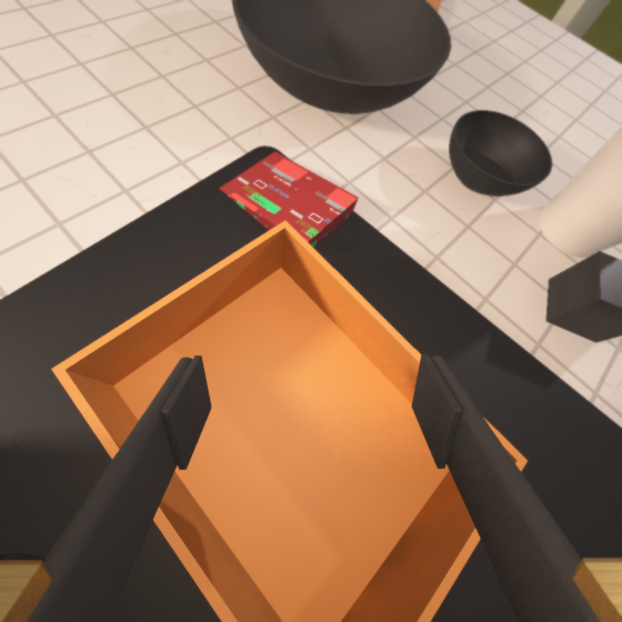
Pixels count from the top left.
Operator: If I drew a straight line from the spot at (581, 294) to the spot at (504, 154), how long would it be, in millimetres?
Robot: 145 mm
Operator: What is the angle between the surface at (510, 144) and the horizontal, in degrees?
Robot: 57°
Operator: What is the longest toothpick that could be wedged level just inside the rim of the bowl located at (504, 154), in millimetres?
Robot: 79 mm
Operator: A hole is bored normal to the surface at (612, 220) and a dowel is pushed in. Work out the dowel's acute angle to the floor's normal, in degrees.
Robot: 82°
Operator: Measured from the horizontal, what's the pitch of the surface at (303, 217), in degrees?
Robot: 11°
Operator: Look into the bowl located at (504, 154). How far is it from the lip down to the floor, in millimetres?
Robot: 27 mm
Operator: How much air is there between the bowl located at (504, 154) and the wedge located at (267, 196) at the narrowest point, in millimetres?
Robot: 87 mm
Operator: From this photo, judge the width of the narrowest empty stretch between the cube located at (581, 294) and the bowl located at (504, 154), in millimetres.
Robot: 64 mm
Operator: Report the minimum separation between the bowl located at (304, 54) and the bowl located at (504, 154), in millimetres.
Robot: 37 mm
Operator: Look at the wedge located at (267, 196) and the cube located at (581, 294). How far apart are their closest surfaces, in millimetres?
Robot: 158 mm
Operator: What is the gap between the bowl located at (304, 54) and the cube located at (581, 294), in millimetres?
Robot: 171 mm
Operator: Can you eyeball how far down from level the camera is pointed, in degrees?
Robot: 66°
